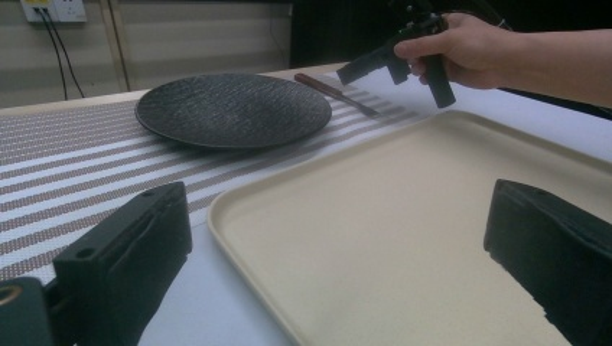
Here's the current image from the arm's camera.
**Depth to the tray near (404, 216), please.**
The tray near (404, 216) lies at roughly 244 mm from the camera.

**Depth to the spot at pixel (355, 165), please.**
The spot at pixel (355, 165) lies at roughly 300 mm from the camera.

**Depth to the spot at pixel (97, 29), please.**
The spot at pixel (97, 29) lies at roughly 1198 mm from the camera.

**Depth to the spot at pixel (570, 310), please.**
The spot at pixel (570, 310) lies at roughly 66 mm from the camera.

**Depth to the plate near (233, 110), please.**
The plate near (233, 110) lies at roughly 373 mm from the camera.

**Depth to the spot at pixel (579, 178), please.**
The spot at pixel (579, 178) lies at roughly 318 mm from the camera.

